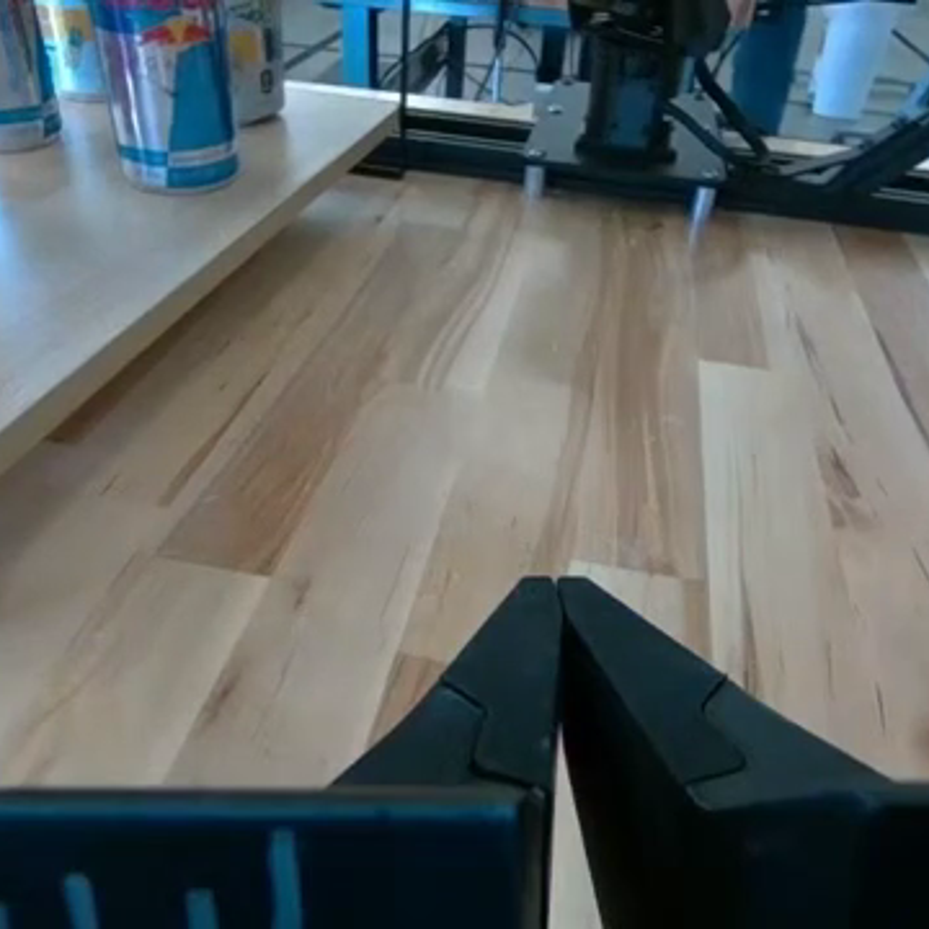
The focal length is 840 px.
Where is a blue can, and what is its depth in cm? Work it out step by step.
Position in the image: (163, 52)
Opposite edges: (110, 99), (228, 87)
Apparent span = √((228 − 110)² + (99 − 87)²) = 119 px
Actual span ≈ 5.1 cm
Distance = focal length × actual span ÷ apparent span = 840 × 5.1 ÷ 119 = 36.0 cm
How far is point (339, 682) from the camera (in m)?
0.23
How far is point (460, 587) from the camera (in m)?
0.26
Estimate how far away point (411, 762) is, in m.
0.06
